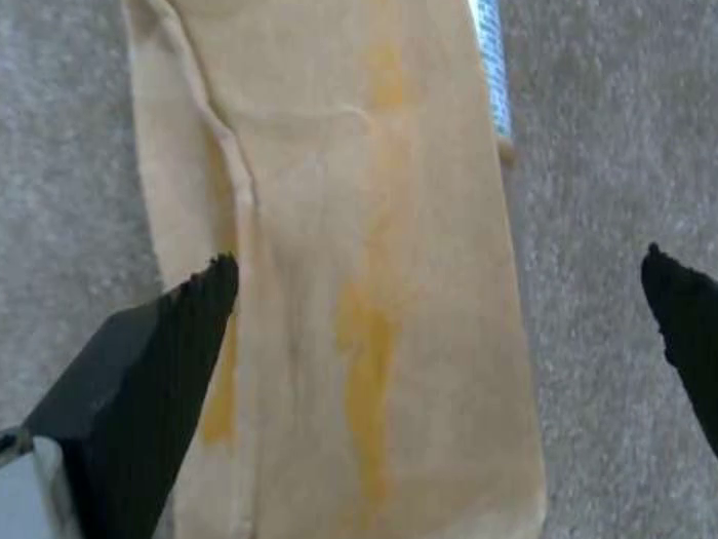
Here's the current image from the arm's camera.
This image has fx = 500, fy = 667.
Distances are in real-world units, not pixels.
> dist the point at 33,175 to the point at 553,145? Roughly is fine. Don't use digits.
twenty centimetres
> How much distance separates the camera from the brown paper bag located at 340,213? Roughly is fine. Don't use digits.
fifteen centimetres
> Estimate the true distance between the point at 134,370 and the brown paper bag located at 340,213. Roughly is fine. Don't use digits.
seven centimetres
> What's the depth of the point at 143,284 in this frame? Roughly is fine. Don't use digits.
eighteen centimetres
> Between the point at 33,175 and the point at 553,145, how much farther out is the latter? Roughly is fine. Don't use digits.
three centimetres
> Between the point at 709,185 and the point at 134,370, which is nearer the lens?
the point at 134,370
